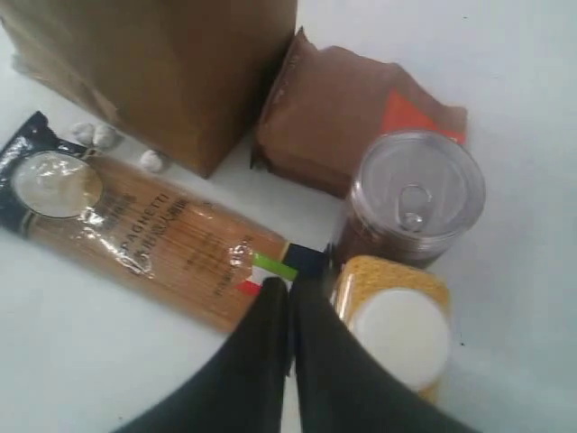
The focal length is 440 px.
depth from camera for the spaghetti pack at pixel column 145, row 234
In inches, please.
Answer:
12.6 in
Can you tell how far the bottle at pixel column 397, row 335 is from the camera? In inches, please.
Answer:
6.9 in
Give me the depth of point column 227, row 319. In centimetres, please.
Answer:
30.6 cm
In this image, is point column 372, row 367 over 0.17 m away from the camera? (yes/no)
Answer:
no
